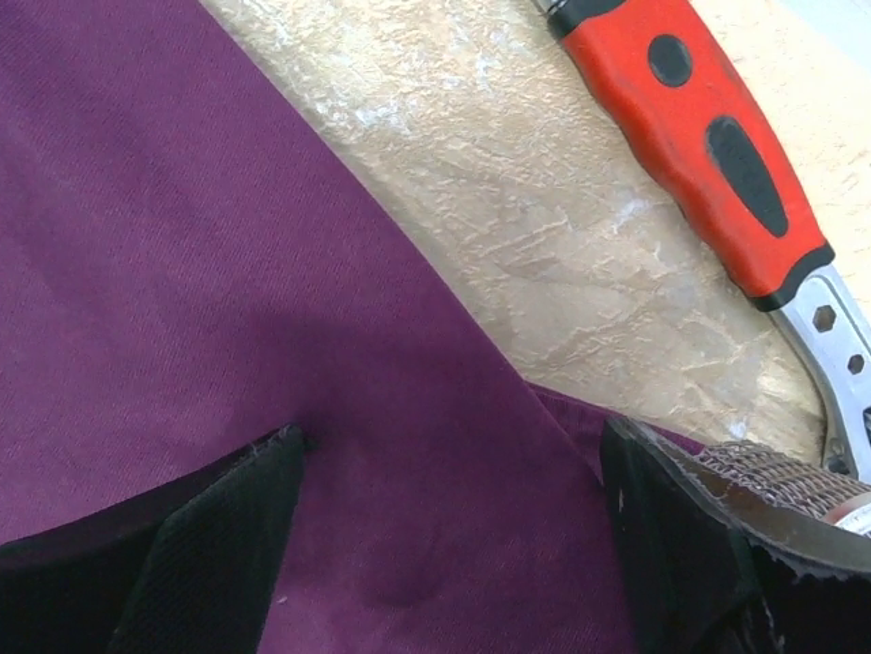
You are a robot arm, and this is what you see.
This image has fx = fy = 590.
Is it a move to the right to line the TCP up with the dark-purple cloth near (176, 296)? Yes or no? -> No
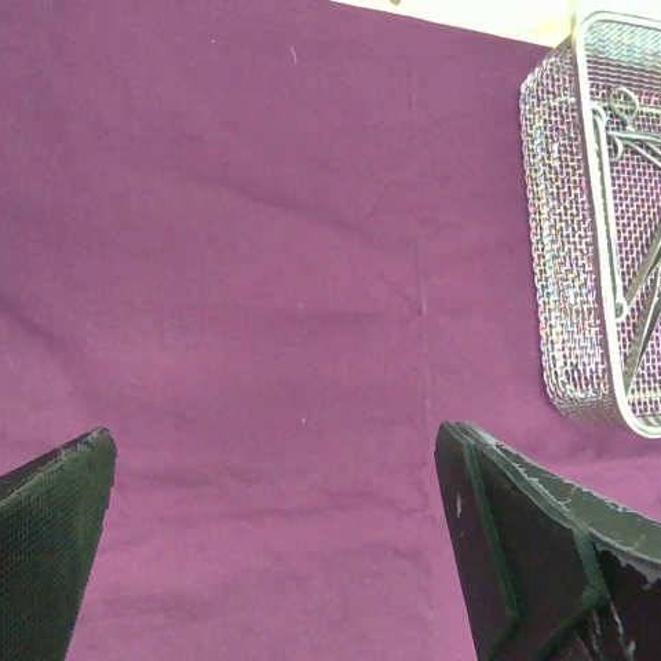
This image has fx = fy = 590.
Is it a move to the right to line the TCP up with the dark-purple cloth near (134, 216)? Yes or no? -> No
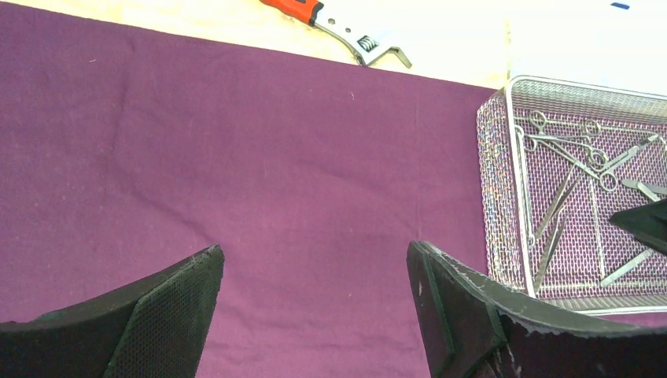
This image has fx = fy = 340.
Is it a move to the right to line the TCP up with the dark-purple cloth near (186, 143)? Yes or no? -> No
